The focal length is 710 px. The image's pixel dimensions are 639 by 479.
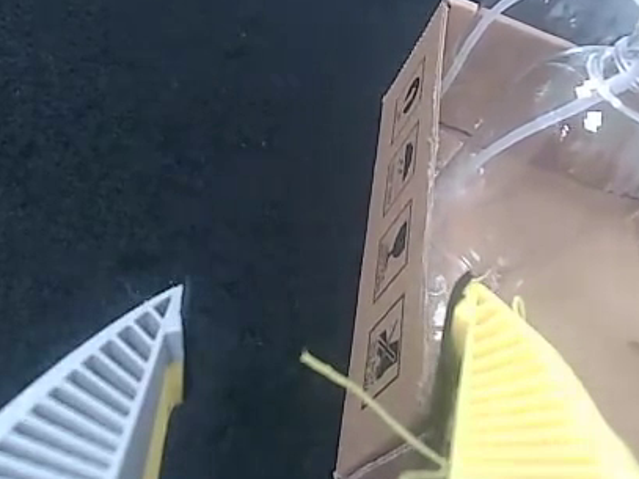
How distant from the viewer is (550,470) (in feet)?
0.307

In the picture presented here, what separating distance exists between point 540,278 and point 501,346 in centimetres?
14.0

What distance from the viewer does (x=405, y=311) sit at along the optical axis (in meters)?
0.163

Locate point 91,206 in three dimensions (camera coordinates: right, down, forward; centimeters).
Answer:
(-6.9, -1.0, 21.2)

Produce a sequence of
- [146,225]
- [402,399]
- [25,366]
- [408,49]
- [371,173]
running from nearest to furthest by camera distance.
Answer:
[402,399] < [25,366] < [146,225] < [371,173] < [408,49]

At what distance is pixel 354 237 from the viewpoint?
24.0cm

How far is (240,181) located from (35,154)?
0.216 ft

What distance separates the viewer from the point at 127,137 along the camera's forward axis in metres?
0.230

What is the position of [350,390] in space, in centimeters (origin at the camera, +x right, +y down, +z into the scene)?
(0.9, 4.2, 20.4)

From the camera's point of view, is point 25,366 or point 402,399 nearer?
point 402,399

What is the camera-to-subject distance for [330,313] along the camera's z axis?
221 mm

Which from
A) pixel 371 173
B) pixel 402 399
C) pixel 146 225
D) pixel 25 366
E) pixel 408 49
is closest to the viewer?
pixel 402 399

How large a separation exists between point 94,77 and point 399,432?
0.531ft

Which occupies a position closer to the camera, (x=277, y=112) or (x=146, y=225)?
(x=146, y=225)

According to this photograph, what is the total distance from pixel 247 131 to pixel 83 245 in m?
0.074

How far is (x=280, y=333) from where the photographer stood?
21.1 cm

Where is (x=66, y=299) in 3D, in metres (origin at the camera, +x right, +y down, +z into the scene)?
(-0.069, 0.016, 0.194)

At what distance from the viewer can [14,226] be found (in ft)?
0.656

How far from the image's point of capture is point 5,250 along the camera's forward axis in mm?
196

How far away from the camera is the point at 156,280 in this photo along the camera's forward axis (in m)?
0.206

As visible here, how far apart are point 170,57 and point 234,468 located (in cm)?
14.7

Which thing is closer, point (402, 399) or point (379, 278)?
point (402, 399)

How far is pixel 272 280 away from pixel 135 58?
0.098 meters
